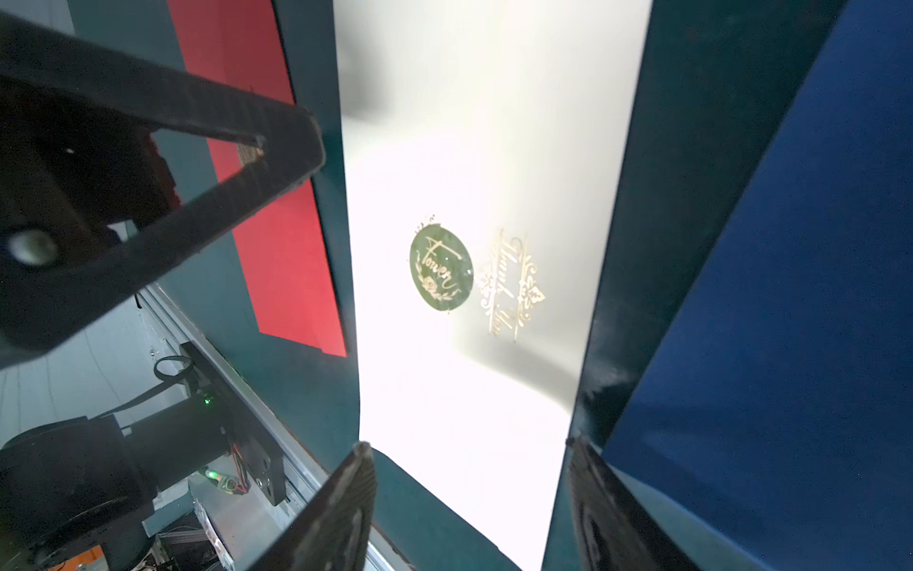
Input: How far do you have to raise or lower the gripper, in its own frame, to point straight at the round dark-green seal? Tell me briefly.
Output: That's 4.3 centimetres up, gripper frame.
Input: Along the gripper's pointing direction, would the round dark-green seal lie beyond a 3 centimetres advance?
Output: Yes.
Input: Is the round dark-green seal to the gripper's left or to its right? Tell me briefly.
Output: For the round dark-green seal, it's left.
